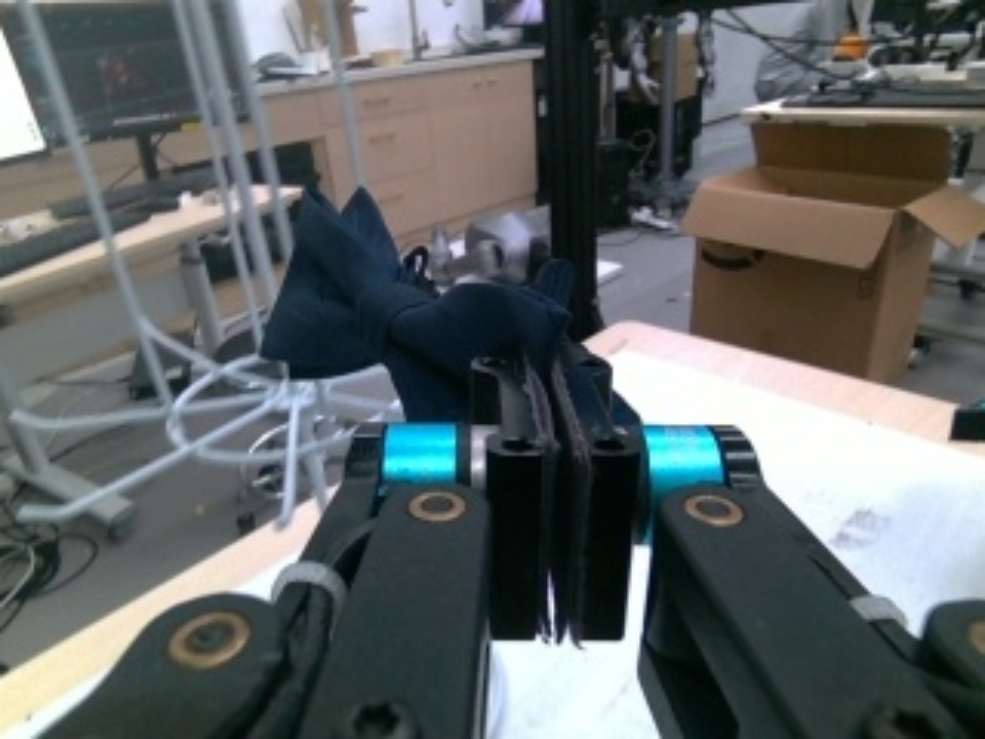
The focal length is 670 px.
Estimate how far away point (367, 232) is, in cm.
16.3
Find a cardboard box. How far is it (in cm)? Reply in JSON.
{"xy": [814, 223], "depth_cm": 159.3}
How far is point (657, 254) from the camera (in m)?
3.06
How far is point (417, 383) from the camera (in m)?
0.14
